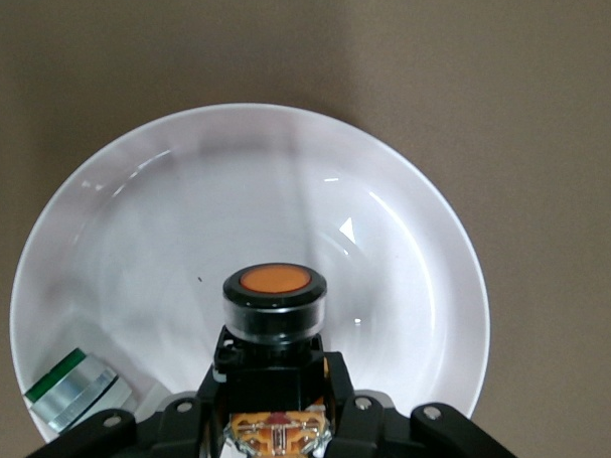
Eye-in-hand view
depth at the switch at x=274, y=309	12cm
